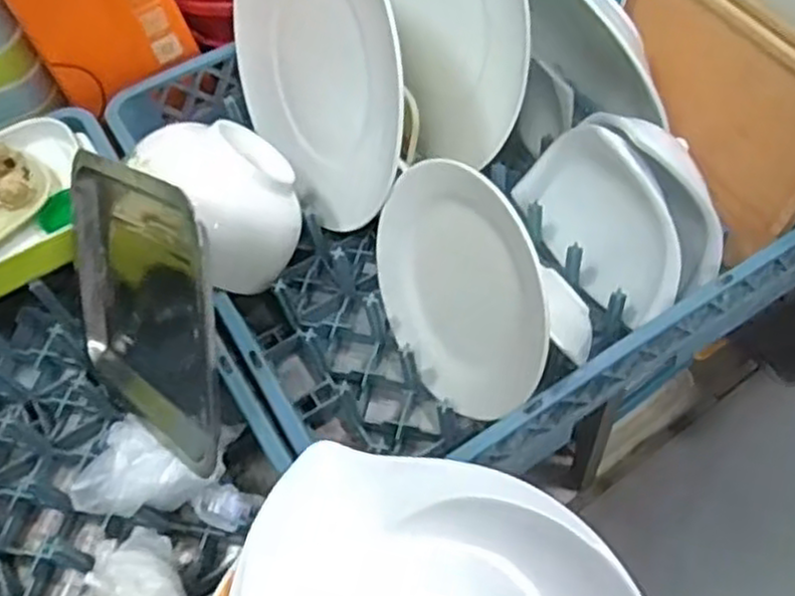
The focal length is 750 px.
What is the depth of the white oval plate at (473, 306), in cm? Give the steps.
Endpoints: (435, 159), (488, 421)
Real size ≈ 20.3 cm
Apparent size = √((488 - 435)² + (421 - 159)²) = 267 px
Depth = focal length · real size / apparent size = 750 · 20.3 / 267 = 57.0 cm
